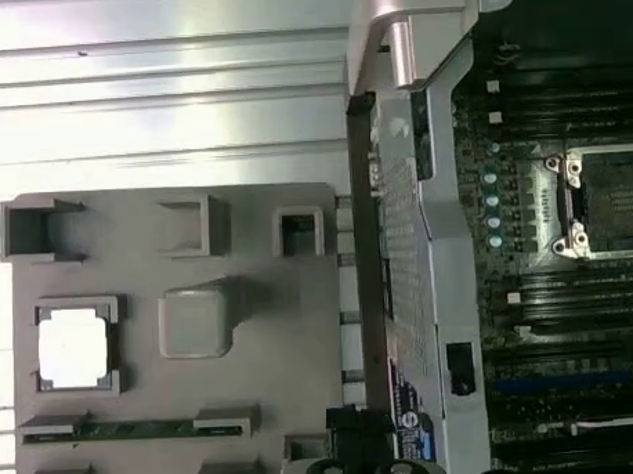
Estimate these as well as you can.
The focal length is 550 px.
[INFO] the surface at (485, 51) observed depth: 32.2 cm
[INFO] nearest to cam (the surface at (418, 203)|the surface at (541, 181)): The surface at (418, 203)
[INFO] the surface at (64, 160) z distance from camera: 37.6 cm
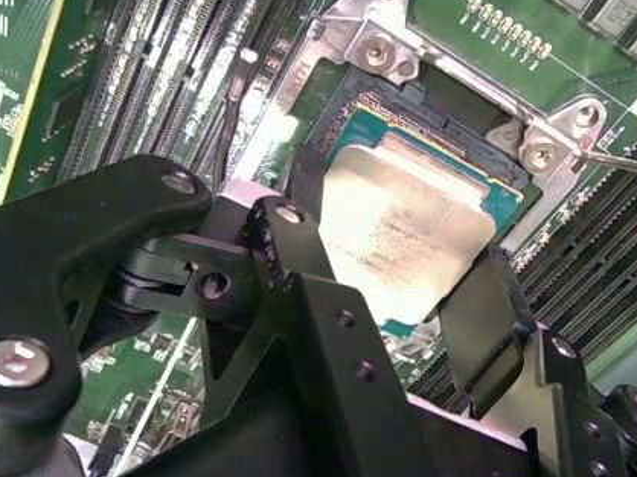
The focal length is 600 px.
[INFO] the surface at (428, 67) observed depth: 13.9 cm
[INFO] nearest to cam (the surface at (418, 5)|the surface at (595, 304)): The surface at (418, 5)
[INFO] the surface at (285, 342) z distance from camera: 8.7 cm
